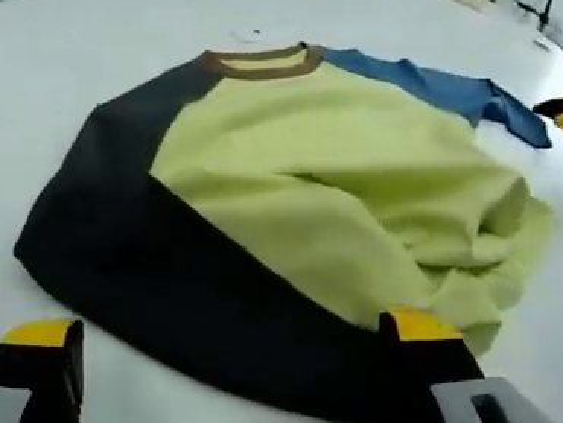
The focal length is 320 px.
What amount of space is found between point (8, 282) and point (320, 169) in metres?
0.208

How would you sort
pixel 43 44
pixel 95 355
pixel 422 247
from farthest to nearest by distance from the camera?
pixel 43 44
pixel 422 247
pixel 95 355

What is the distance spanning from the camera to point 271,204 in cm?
17.6

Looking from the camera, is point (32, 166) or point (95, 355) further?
point (32, 166)

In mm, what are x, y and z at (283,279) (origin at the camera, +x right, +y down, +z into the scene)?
(2, 35, 164)

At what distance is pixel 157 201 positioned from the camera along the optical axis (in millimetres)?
178

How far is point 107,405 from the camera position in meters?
0.120

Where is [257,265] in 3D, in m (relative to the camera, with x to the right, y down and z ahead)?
(-0.012, 0.028, 0.167)

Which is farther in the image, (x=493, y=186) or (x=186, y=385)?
(x=493, y=186)

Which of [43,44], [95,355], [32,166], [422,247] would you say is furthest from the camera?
[43,44]

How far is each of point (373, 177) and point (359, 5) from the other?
19.77 inches

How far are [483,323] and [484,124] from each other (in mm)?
271

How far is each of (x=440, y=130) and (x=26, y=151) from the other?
0.376 meters

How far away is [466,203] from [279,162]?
0.127 m

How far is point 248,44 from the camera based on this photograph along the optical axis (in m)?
0.339

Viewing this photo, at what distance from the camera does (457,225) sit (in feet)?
0.520

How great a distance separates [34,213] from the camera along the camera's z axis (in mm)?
141

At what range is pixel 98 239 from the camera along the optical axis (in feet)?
0.496

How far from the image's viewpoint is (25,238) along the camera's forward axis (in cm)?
13.6

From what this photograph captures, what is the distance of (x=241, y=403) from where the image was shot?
13.6 cm

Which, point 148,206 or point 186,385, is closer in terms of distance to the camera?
point 186,385

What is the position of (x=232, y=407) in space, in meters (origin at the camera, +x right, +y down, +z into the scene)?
(-0.019, 0.095, 0.134)

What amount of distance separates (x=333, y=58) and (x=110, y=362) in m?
0.350
